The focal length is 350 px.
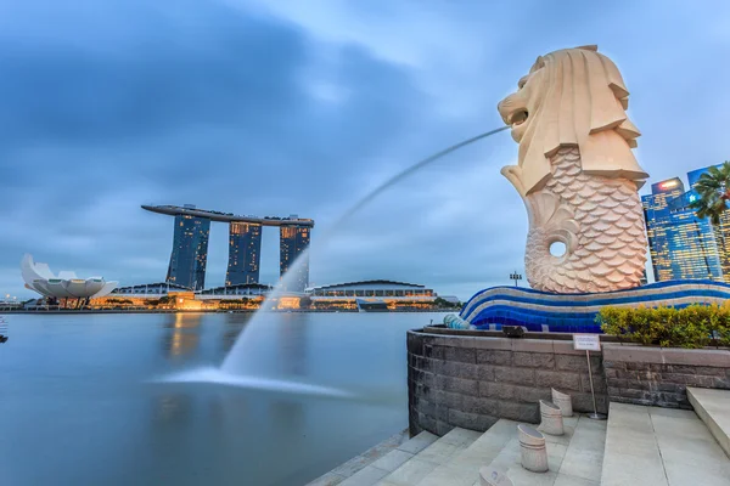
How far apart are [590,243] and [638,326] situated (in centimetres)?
355

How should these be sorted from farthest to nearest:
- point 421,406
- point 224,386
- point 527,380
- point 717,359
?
point 224,386 > point 421,406 > point 527,380 > point 717,359

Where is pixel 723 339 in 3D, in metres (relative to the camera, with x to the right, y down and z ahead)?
(5.72, 1.54, 5.61)

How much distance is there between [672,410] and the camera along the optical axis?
5.14m

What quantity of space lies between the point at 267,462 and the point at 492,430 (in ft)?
16.9

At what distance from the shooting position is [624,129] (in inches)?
391

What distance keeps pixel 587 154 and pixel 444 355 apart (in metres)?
6.82

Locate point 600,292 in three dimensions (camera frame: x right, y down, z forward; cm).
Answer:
(586, 123, 875)

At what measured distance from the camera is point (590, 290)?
29.3ft

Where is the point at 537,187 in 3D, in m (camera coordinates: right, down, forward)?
(5.00, -1.61, 10.22)

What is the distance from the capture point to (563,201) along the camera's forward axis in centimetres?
973

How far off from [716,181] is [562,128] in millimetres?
20216

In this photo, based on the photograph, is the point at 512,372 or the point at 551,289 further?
the point at 551,289

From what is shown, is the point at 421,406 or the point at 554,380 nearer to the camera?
the point at 554,380

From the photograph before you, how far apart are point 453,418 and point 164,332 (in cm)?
3966

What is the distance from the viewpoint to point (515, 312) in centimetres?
927

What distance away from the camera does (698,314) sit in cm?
570

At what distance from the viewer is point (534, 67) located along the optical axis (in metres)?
11.5

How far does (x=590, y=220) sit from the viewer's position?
9.16 m

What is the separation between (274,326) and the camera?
52469 millimetres

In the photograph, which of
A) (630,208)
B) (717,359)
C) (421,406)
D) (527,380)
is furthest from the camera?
(630,208)

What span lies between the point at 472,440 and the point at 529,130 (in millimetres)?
8982

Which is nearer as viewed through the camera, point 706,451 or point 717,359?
point 706,451
